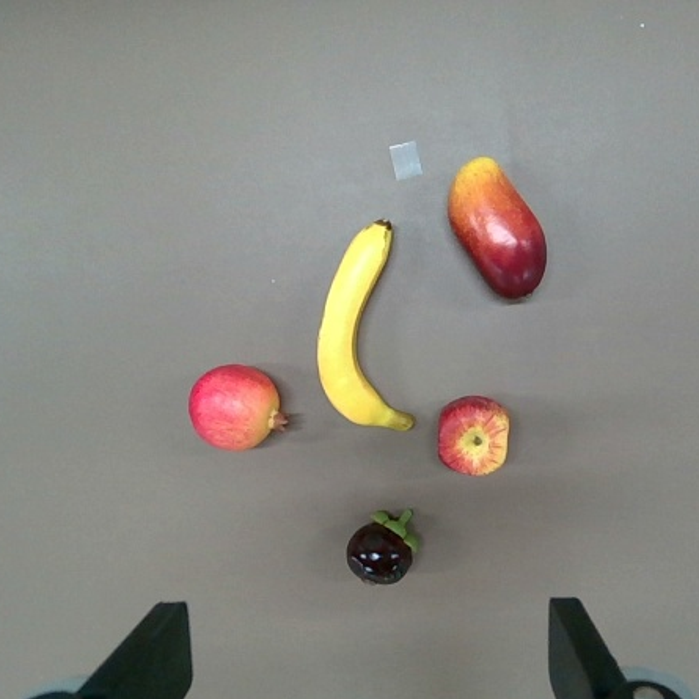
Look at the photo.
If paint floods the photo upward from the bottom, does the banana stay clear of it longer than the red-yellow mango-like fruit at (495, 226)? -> no
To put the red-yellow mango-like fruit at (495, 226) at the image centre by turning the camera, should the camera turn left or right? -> right
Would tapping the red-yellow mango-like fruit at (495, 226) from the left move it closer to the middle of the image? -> no
